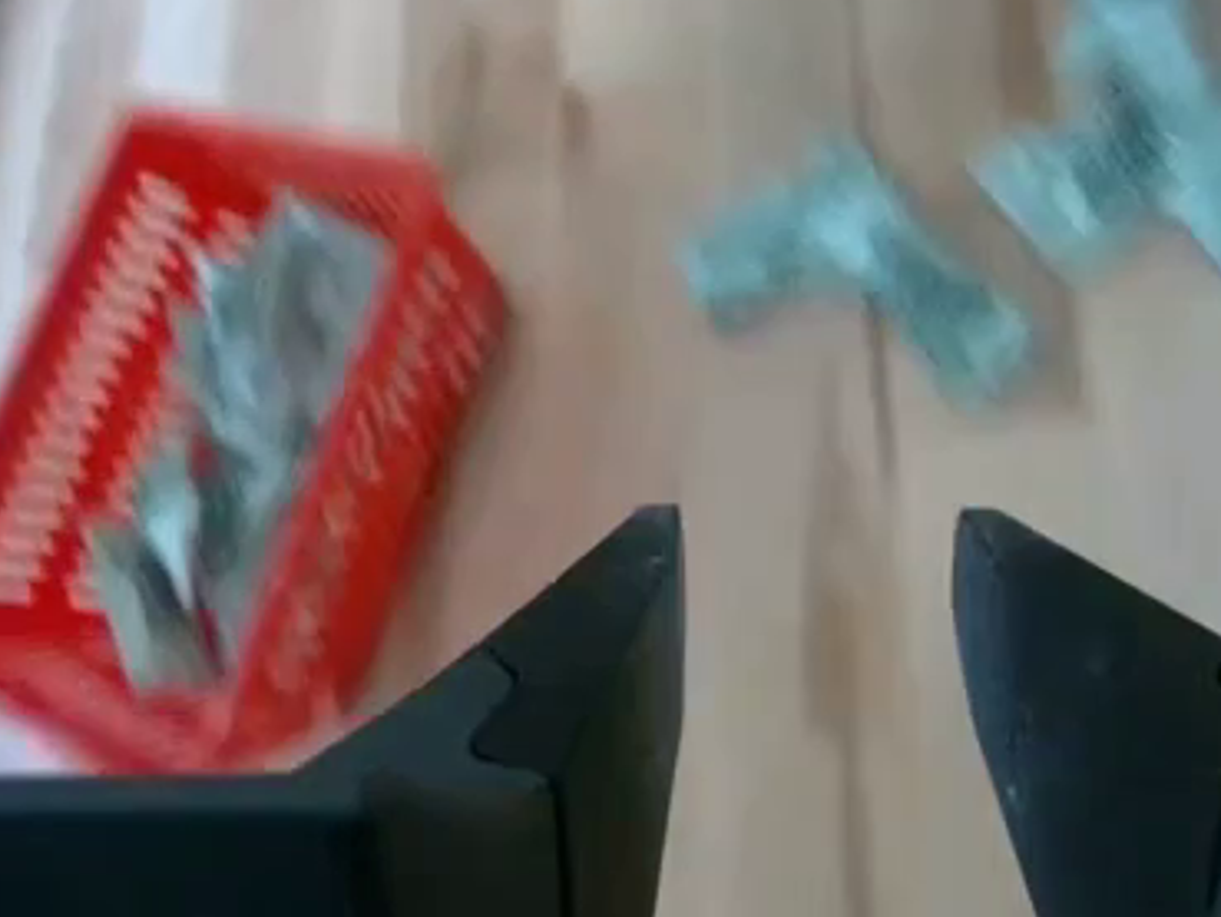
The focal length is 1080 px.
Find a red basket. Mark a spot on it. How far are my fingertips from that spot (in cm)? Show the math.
Where the fingertips would meet: at (823, 554), depth ≈ 11.0 cm
Red basket: at (4, 627), depth ≈ 27.8 cm
Forward = object depth − fingertip depth = 27.8 − 11.0 = 16.8 cm
Right of the fingertips ≈ -19.9 cm
Down from the fingertips ≈ 4.9 cm
Distance = √(forward² + right² + down²) = √(16.8² + (-19.9)² + 4.9²) = 26.5 cm
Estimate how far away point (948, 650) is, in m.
0.225
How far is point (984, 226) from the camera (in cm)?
24.7
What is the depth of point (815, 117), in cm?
27.2
